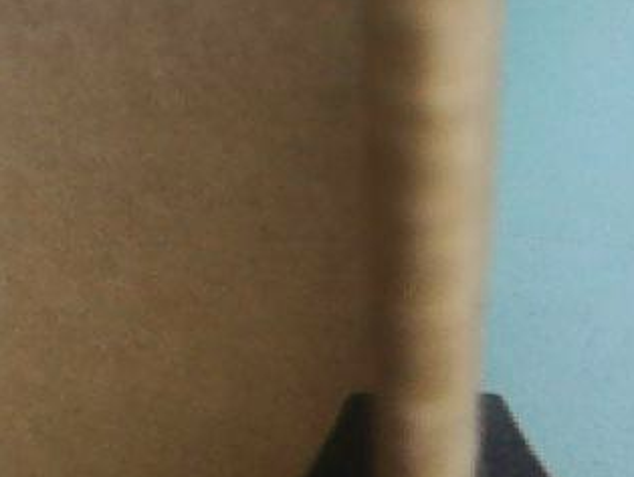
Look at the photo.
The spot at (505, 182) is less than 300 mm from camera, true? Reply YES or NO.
NO
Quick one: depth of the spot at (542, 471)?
99 mm
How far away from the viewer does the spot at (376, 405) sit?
115 mm
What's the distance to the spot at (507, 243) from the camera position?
385 mm
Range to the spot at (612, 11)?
409 mm
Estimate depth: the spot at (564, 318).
373 mm
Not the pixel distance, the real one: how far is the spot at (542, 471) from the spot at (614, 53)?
336 mm
